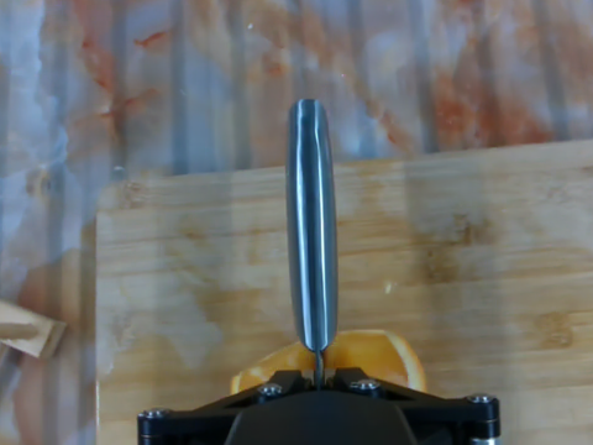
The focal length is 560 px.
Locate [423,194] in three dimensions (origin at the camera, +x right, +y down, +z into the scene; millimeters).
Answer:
(74, -16, 322)

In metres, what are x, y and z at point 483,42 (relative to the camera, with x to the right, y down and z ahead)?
(0.120, -0.115, 0.356)

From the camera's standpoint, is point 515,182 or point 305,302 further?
point 515,182

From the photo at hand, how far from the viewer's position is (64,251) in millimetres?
353

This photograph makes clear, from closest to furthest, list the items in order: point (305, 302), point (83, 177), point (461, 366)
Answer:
point (305, 302), point (461, 366), point (83, 177)

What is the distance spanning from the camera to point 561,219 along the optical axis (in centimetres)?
31.0

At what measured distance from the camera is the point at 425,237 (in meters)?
0.316

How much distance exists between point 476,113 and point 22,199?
29.1 cm

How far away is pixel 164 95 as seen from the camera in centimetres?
37.0

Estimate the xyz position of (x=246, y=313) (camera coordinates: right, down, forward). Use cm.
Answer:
(-2.8, 5.1, 31.6)

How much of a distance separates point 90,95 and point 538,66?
28.9 centimetres

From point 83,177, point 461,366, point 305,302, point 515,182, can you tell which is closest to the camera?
point 305,302

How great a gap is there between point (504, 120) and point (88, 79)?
27.0 centimetres

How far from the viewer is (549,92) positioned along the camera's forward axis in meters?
0.344

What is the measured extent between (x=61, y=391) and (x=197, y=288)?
0.102 m

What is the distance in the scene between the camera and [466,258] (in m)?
0.311

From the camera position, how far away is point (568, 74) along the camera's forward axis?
346mm

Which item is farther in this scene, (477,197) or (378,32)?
(378,32)

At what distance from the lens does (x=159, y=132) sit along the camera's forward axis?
14.35 inches

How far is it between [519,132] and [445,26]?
8.5 centimetres

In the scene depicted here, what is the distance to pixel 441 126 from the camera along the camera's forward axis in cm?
34.7

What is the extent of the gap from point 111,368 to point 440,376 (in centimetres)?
18.2
